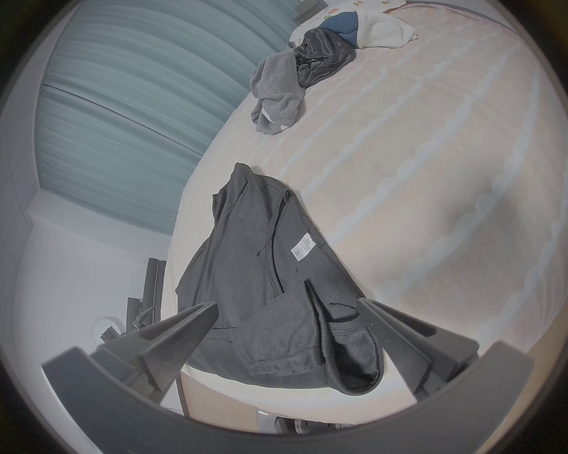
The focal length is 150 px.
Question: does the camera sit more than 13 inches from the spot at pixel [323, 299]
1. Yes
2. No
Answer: 2

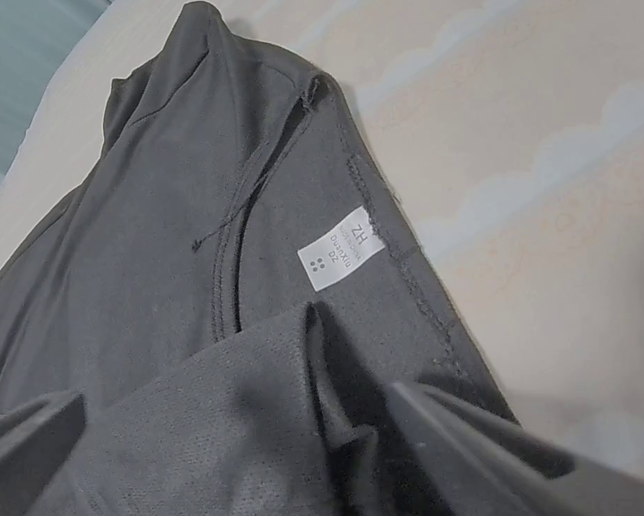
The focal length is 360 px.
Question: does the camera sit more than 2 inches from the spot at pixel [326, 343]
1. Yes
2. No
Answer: 1

